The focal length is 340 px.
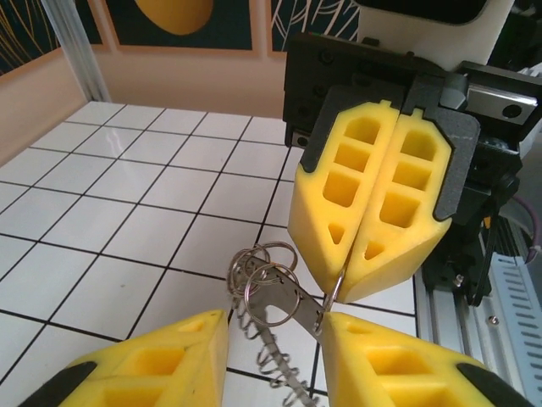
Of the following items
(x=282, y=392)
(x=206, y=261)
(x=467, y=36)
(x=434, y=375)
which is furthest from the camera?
(x=206, y=261)

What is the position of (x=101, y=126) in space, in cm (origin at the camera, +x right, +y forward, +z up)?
(-34.9, 69.0, 16.3)

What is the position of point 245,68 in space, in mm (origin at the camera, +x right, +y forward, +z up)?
(-51, 704, 288)

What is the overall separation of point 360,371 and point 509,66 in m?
0.224

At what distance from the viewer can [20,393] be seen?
1.053ft

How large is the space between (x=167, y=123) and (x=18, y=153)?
0.291m

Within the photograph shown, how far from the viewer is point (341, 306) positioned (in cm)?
37.6

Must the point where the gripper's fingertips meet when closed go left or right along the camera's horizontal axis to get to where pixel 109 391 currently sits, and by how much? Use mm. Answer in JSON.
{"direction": "left", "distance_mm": 29}

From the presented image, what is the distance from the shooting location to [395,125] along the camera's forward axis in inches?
4.49

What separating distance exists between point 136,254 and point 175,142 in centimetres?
27.0

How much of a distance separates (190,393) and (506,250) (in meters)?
0.487

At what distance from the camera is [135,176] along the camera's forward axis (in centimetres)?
56.4

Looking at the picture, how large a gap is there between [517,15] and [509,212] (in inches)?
14.31

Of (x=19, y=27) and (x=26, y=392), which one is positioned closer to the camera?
(x=26, y=392)

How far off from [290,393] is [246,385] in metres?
0.043

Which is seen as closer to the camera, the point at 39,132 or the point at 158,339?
the point at 158,339

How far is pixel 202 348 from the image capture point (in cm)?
7.0

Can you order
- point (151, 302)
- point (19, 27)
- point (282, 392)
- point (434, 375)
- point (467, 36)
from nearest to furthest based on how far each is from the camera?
1. point (434, 375)
2. point (467, 36)
3. point (282, 392)
4. point (151, 302)
5. point (19, 27)

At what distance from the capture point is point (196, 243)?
45.1 cm

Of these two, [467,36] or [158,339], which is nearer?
[158,339]

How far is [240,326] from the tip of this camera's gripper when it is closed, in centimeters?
28.9

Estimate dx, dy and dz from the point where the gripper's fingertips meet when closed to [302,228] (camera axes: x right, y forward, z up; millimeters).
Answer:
(10, 20, 26)

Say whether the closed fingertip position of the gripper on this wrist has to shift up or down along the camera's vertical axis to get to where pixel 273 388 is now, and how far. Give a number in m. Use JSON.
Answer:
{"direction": "down", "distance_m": 0.140}

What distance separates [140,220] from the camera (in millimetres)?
488

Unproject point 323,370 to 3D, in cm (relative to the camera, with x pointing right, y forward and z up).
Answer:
(5.3, 32.7, -16.2)

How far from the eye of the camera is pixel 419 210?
10.2 cm

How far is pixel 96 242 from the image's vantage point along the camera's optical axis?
0.458 metres
